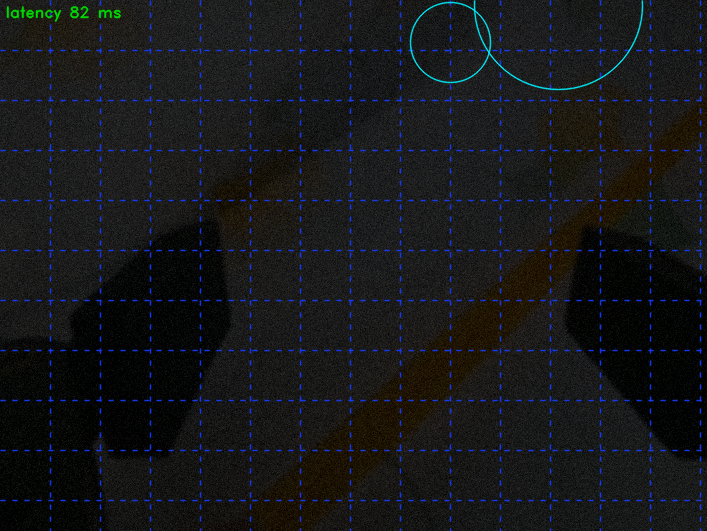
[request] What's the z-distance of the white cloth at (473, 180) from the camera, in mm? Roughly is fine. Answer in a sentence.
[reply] It's 163 millimetres away.
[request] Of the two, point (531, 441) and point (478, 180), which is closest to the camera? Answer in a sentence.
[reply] Point (531, 441) sits closer.
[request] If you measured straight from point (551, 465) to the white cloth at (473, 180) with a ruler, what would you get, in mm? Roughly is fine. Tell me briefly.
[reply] Estimated: 91 millimetres.
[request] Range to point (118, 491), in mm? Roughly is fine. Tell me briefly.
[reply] Estimated at 112 millimetres.
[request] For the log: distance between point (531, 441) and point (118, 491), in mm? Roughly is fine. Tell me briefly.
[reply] Around 103 millimetres, point to point.
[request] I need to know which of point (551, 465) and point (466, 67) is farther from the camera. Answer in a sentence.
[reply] I think point (466, 67).
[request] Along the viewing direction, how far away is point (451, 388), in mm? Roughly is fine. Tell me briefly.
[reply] Approximately 130 millimetres.
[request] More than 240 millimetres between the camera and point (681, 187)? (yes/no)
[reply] no
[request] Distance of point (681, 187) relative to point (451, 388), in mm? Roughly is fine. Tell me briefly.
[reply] Somewhere around 118 millimetres.
